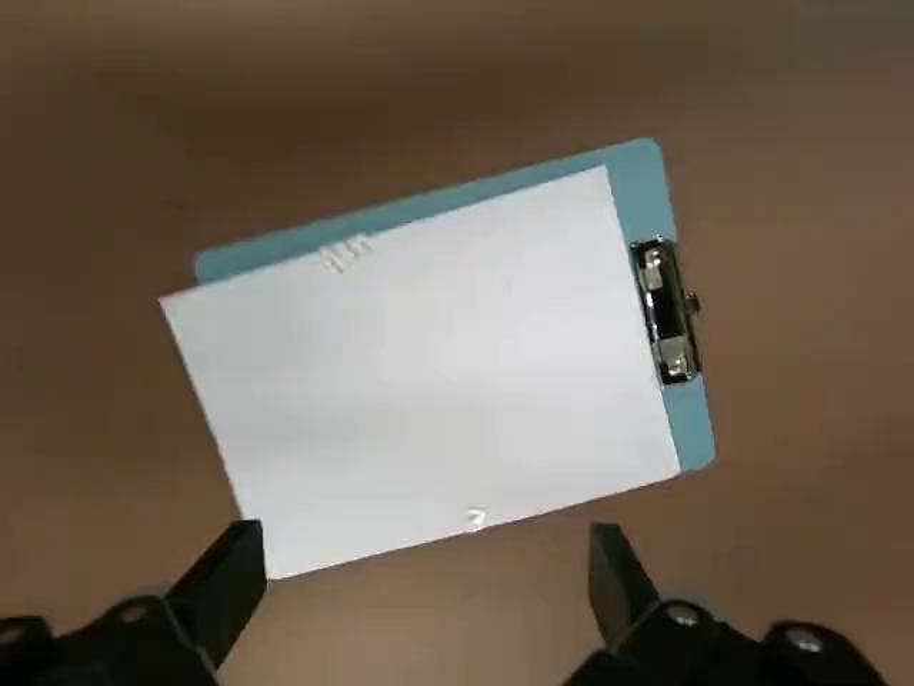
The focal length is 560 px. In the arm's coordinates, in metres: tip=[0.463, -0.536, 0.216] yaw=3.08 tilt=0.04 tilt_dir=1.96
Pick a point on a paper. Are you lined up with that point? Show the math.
Paper: pixel (439, 378)
Where the gripper would land: (446, 374)
Gap right in the picture ≈ -0.005 m
Gap up in the picture ≈ -0.001 m
Picture right, in the arm's axes = (cos(yaw), sin(yaw)) = (cos(3.08), sin(3.08)) = (-0.998, 0.062)
Picture up, in the arm's axes = (-sin(yaw), cos(yaw)) = (-0.062, -0.998)
Move = gap right * picture right + gap up * picture up = -0.005 * (-0.998, 0.062) + (-0.001) * (-0.062, -0.998) = (0.005, 0.001) m
Goal = tip + move = (0.463, -0.536) + (0.005, 0.001) = (0.468, -0.535) m
Distance to move = sqrt(0.005^2 + 0.001^2) = 0.005 m
Lined up (within 0.02 m)? 0.005 < 0.02, so yes
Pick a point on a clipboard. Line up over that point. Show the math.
Clipboard: pixel (633, 163)
Where the gripper would land: (446, 374)
Gap right in the picture ≈ 0.119 m
Gap up in the picture ≈ 0.136 m
Picture right, in the arm's axes = (cos(yaw), sin(yaw)) = (cos(3.08), sin(3.08)) = (-0.998, 0.062)
Picture up, in the arm's axes = (-sin(yaw), cos(yaw)) = (-0.062, -0.998)
Move = gap right * picture right + gap up * picture up = 0.119 * (-0.998, 0.062) + 0.136 * (-0.062, -0.998) = (-0.127, -0.128) m
Goal = tip + move = (0.463, -0.536) + (-0.127, -0.128) = (0.336, -0.664) m
Distance to move = sqrt((-0.127)^2 + (-0.128)^2) = 0.180 m
Lined up before moving (within 0.02 m)? 0.180 >= 0.02, so no
